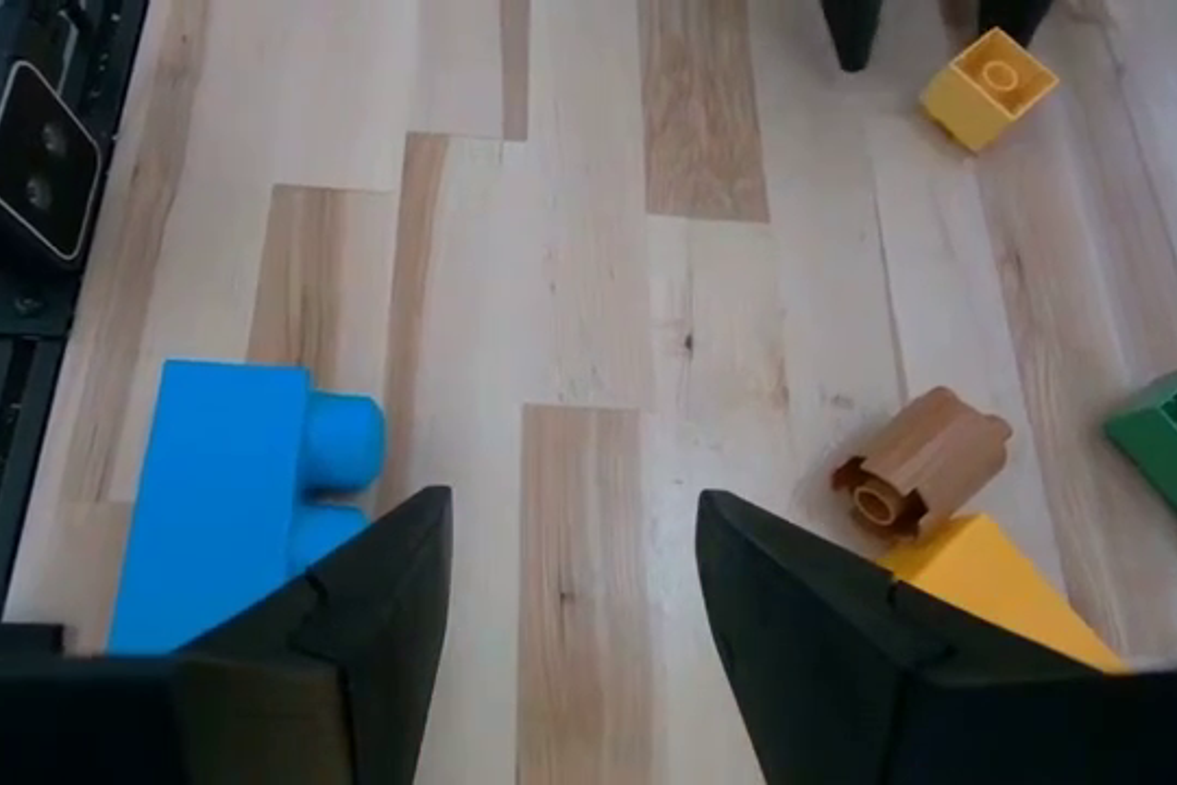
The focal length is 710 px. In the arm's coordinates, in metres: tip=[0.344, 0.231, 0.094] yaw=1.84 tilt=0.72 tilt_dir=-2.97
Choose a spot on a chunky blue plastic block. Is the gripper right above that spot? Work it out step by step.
Chunky blue plastic block: at (260, 443)
Spot straight below the gripper: (516, 581)
Gap right in the picture: about -0.069 m
Gap up in the picture: about 0.031 m
Picture right, in the arm's axes = (cos(yaw), sin(yaw)) = (cos(1.84), sin(1.84)) = (-0.266, 0.964)
Picture up, in the arm's axes = (-sin(yaw), cos(yaw)) = (-0.964, -0.266)
Move = gap right * picture right + gap up * picture up = -0.069 * (-0.266, 0.964) + 0.031 * (-0.964, -0.266) = (-0.012, -0.075) m
New position = tip + move = (0.344, 0.231) + (-0.012, -0.075) = (0.332, 0.156) m
Length of the move = sqrt((-0.012)^2 + (-0.075)^2) = 0.076 m
Lined up (within 0.02 m)? 0.076 >= 0.02, so no
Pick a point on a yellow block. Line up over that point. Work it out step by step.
Yellow block: at (986, 88)
Spot straight below the gripper: (516, 581)
Gap right in the picture: about 0.178 m
Gap up in the picture: about 0.183 m
Picture right, in the arm's axes = (cos(yaw), sin(yaw)) = (cos(1.84), sin(1.84)) = (-0.266, 0.964)
Picture up, in the arm's axes = (-sin(yaw), cos(yaw)) = (-0.964, -0.266)
Move = gap right * picture right + gap up * picture up = 0.178 * (-0.266, 0.964) + 0.183 * (-0.964, -0.266) = (-0.224, 0.123) m
New position = tip + move = (0.344, 0.231) + (-0.224, 0.123) = (0.120, 0.354) m
Length of the move = sqrt((-0.224)^2 + 0.123^2) = 0.256 m
Lined up before the move (within 0.02 m)? 0.256 >= 0.02, so no
